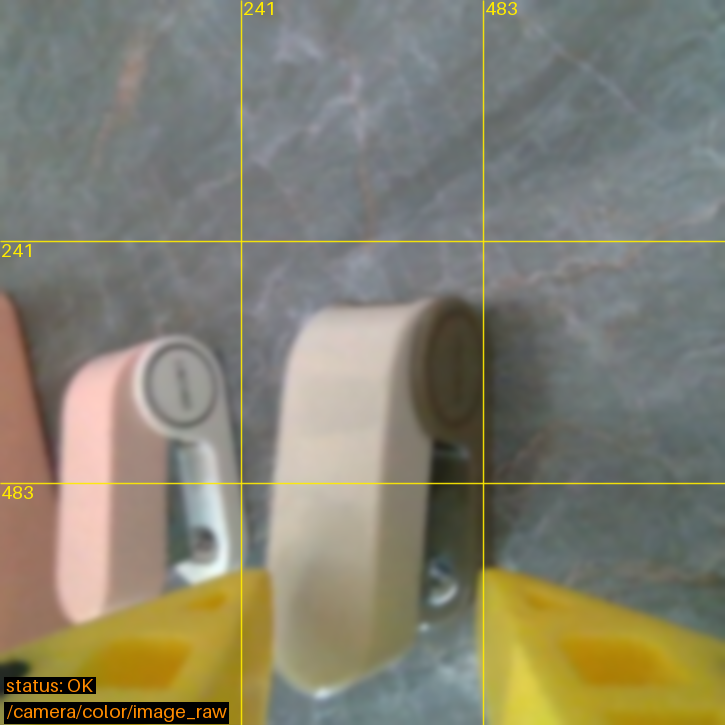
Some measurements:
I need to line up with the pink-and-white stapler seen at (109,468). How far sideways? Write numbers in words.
left six centimetres
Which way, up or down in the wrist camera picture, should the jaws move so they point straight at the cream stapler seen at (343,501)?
up
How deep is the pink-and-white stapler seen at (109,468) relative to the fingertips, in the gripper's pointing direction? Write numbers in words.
four centimetres
